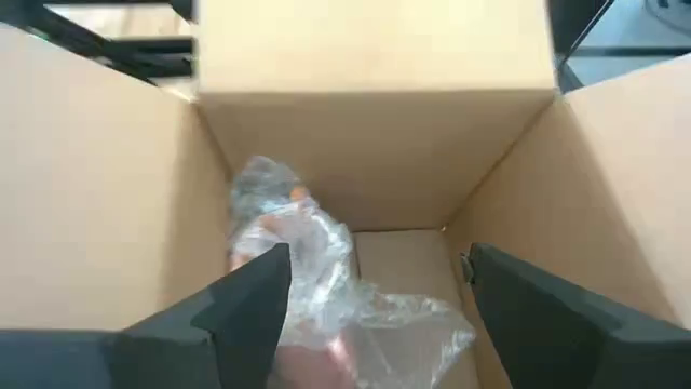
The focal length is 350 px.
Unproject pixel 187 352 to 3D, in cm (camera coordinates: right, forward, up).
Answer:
(-2.3, 5.0, -2.2)

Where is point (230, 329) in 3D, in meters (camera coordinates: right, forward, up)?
(-0.021, 0.063, -0.024)

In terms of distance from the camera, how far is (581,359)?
0.062 meters

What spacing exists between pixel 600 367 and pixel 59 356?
0.250ft

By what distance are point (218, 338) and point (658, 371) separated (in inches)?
2.60

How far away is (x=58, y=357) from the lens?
0.115ft

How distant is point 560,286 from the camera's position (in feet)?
0.244

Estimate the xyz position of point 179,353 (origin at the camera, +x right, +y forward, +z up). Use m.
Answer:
(-0.023, 0.048, -0.022)

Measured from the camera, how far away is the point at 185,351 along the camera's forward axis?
0.049 meters

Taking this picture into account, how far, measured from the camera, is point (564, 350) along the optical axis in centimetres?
6.6

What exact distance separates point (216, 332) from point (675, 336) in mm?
73

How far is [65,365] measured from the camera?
0.035 meters

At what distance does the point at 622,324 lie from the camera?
0.193 feet

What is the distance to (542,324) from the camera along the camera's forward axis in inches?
2.84

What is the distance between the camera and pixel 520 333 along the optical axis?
0.080 m
